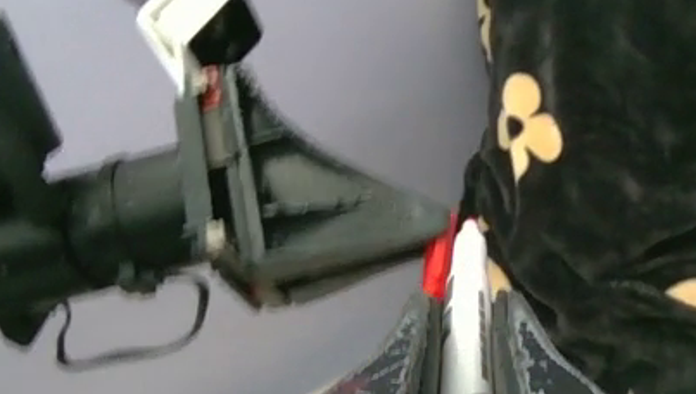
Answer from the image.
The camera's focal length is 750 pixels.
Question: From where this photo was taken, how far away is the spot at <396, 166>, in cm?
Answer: 91.3 cm

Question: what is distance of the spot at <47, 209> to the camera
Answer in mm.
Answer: 340 mm

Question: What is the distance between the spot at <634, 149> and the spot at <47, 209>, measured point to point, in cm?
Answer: 44.8 cm

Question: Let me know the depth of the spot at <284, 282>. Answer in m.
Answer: 0.347 m

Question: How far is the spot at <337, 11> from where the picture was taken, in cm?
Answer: 82.5 cm

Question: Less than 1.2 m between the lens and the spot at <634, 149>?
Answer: yes

